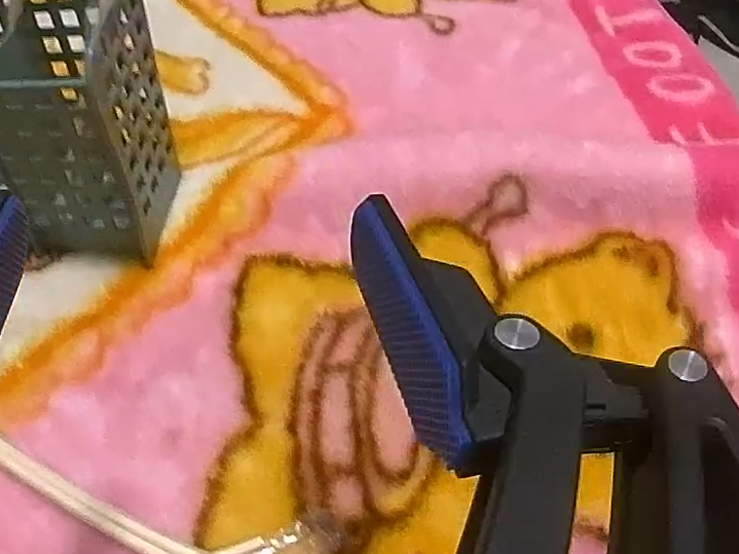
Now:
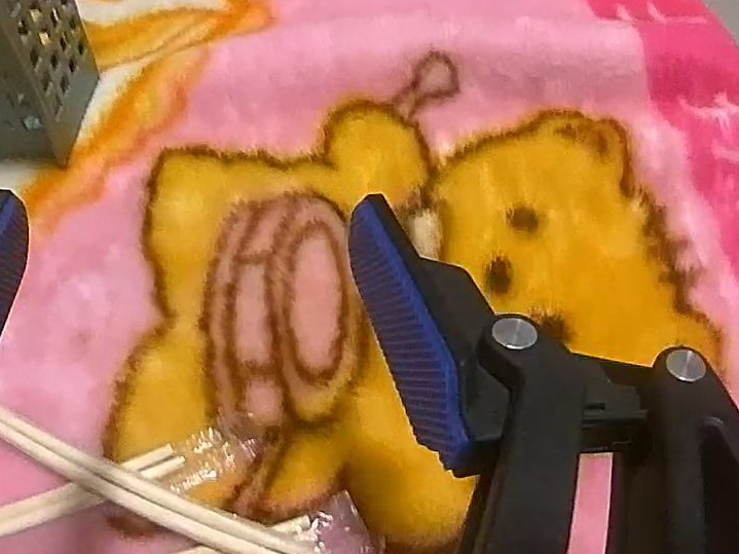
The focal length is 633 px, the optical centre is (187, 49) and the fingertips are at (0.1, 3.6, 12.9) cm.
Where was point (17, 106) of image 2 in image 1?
[112, 208]
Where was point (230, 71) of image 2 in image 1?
[316, 182]
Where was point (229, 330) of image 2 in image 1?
[315, 433]
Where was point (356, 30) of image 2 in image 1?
[435, 148]
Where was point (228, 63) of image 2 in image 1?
[314, 174]
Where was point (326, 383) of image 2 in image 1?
[403, 483]
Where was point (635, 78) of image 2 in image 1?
[686, 201]
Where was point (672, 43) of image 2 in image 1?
[720, 167]
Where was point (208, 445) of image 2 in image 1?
[295, 537]
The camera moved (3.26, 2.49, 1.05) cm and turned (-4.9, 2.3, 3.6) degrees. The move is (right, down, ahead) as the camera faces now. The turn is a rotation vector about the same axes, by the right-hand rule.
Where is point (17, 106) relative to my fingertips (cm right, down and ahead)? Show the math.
Same point in image 1: (112, 208)
Lens distortion: small
With the camera's turn undone = (112, 208) rotated by (4.9, -2.3, -3.6) degrees = (96, 157)
Disparity in x = 96 - 17 = 79 px
Pixels from centre = 96 - 187 = -91 px
Depth = (focal length * move right - pixels from centre * move ahead) / disparity = (633 * 3.26 - (-91) * 1.05) / 79 = (2063.58 - (-95.55)) / 79 = 2159.13 / 79 = 27.3 cm
Right of the camera ≈ -7.5 cm
Down from the camera ≈ 2.5 cm
Offset = (right, down, depth) - fingertips = (-7.5, 2.5, 27.3) - (0.1, 3.6, 12.9) = (-7.6, -1.1, 14.4) cm
Between the fingers? no
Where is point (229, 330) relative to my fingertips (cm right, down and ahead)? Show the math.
Same point in image 1: (315, 433)
Lens distortion: too large to triangulate
Depth by eye ≈ 20.0 cm
Right of the camera ≈ 1.4 cm
Down from the camera ≈ 9.6 cm
Offset = (right, down, depth) - fingertips = (1.4, 9.6, 20.0) - (0.1, 3.6, 12.9) = (1.3, 6.0, 7.1) cm
Between the fingers? no
